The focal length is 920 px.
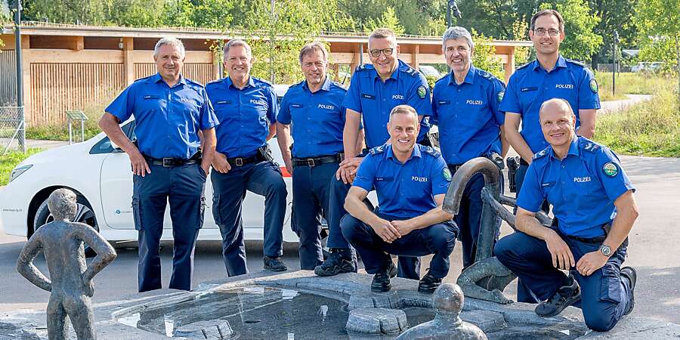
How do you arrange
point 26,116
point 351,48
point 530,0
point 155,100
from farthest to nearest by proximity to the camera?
point 530,0 > point 351,48 > point 26,116 > point 155,100

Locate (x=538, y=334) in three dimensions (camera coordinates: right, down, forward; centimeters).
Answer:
(116, 96, 536)

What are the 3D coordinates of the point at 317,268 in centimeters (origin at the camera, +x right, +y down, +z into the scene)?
(-17, 74, 693)

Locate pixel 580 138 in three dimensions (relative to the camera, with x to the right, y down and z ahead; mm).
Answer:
(1457, -190, 5570)

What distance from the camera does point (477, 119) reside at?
685cm

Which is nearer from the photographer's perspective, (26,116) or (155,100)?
(155,100)

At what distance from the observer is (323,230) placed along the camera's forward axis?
29.3 ft

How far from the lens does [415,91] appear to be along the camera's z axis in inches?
271

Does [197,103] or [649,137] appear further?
[649,137]

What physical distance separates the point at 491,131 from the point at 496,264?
4.15 feet

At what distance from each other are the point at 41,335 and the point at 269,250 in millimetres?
2346

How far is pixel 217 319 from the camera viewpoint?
586cm

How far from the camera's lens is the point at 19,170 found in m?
9.42

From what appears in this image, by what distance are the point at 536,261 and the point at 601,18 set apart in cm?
6977

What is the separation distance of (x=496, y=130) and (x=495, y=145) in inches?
4.9

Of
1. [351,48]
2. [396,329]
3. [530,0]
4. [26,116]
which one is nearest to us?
[396,329]

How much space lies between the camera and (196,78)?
28.1 metres

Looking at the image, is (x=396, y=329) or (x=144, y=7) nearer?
(x=396, y=329)

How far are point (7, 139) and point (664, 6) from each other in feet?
52.4

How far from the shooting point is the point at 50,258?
15.4ft

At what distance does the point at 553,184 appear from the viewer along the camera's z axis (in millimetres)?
5555

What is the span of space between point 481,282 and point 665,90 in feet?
63.4

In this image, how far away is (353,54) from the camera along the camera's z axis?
32406 millimetres
